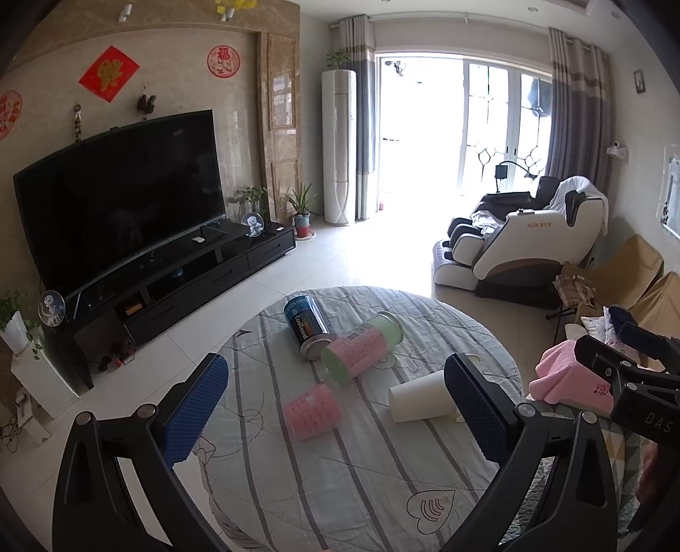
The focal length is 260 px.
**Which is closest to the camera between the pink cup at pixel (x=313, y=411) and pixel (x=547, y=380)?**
the pink cup at pixel (x=313, y=411)

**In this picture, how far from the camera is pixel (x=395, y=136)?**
approx. 292.9 cm

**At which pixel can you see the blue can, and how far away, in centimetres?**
(x=308, y=325), 42.0 cm

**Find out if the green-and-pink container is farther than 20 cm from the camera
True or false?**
true

